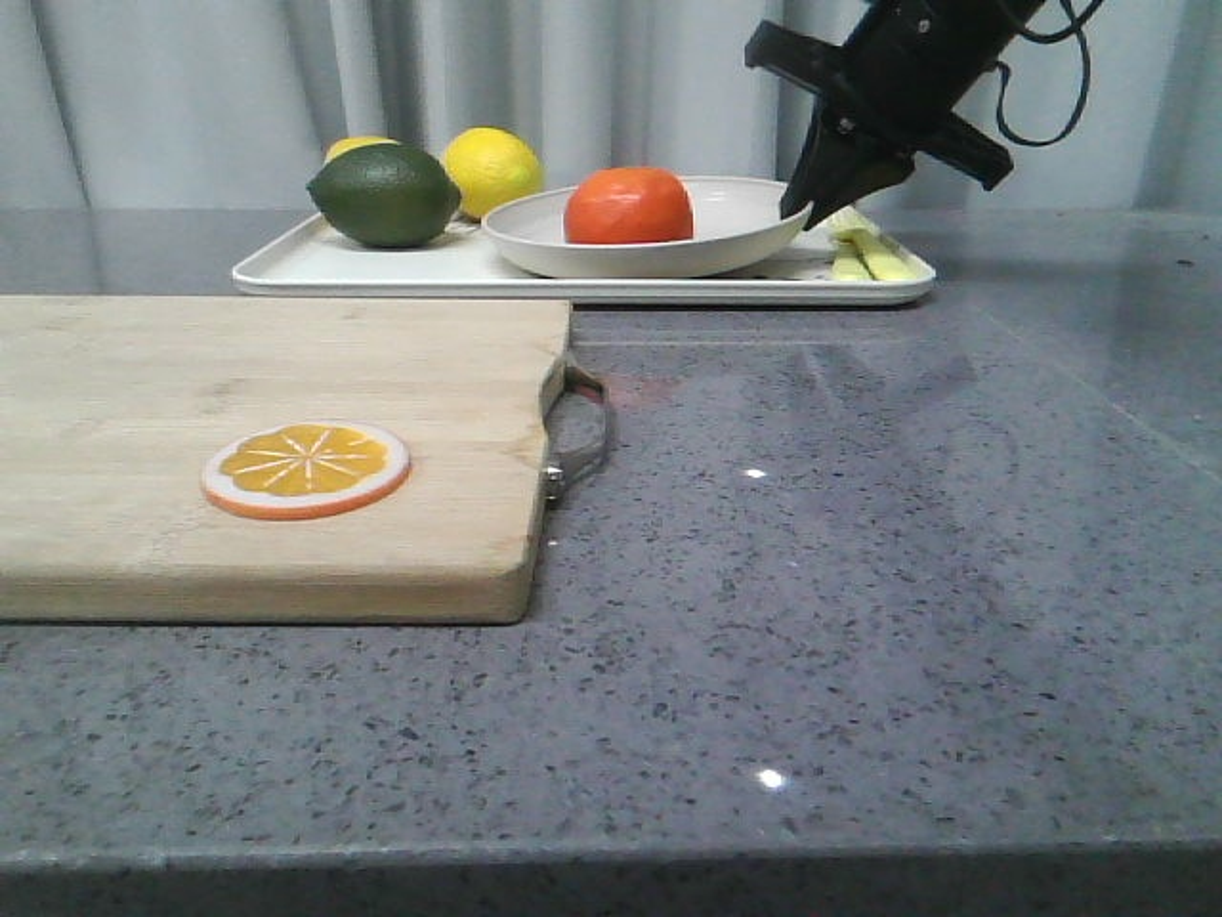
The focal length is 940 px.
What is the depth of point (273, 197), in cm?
74.6
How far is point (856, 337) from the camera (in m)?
0.483
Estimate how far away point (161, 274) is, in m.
0.788
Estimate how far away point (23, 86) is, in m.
0.699
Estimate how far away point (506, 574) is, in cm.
22.8
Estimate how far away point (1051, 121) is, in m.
0.774
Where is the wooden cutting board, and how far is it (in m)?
(251, 501), 0.248 m
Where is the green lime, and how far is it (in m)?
(367, 197), 0.572 m
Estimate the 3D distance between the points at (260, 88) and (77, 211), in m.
0.182
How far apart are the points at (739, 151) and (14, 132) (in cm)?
55.4
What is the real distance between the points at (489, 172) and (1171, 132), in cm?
60.3
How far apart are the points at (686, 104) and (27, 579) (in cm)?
63.7
